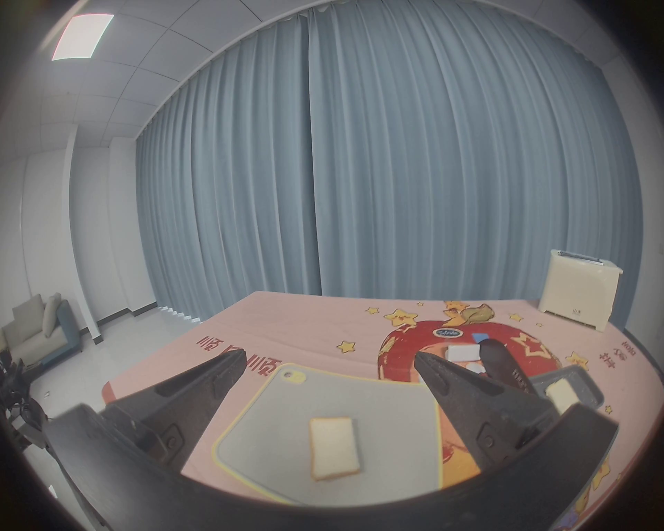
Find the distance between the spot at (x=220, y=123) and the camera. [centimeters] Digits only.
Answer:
109.3
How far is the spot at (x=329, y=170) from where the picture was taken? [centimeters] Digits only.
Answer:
94.0
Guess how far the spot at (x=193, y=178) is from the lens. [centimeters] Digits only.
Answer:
129.5
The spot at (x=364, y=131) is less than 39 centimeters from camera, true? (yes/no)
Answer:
No.
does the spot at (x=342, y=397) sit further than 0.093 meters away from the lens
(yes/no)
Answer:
Yes.
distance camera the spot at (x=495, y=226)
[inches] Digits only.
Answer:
29.0
